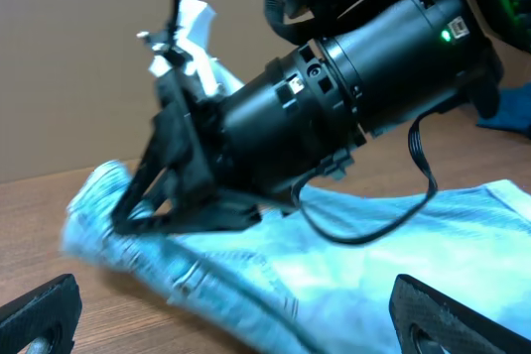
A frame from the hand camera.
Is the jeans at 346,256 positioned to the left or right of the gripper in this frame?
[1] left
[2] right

[2] right

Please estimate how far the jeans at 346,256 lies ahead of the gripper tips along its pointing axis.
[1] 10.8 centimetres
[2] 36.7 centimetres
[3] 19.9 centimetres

[3] 19.9 centimetres

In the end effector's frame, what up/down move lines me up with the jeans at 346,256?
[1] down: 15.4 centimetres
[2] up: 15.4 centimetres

[1] down: 15.4 centimetres

